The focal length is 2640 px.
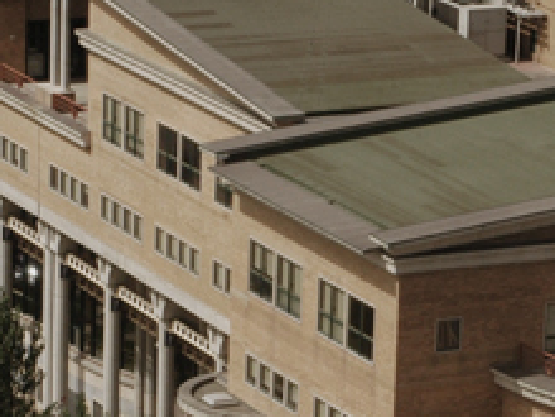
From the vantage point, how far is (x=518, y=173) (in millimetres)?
73853

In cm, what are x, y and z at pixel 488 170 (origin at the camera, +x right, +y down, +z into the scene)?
(592, -106, 7415)

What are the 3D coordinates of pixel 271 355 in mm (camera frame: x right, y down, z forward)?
(-180, 4204, 76084)

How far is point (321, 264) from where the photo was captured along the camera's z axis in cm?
7268

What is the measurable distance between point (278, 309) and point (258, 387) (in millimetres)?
3004

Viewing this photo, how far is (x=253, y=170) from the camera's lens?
2977 inches

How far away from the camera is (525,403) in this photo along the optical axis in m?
70.5

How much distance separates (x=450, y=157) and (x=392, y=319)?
302 inches

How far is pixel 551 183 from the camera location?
72.8m

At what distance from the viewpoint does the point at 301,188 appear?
7397cm

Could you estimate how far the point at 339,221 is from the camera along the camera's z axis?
70904 millimetres

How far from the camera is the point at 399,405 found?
231ft

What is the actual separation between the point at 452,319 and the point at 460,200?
11.4 ft

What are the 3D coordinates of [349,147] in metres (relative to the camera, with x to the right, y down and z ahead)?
(2.10, -1.77, 77.14)

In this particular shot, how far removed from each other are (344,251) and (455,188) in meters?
3.80

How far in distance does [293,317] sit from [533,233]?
8.12m

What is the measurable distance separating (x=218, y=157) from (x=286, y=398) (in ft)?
24.2

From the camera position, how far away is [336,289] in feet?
237
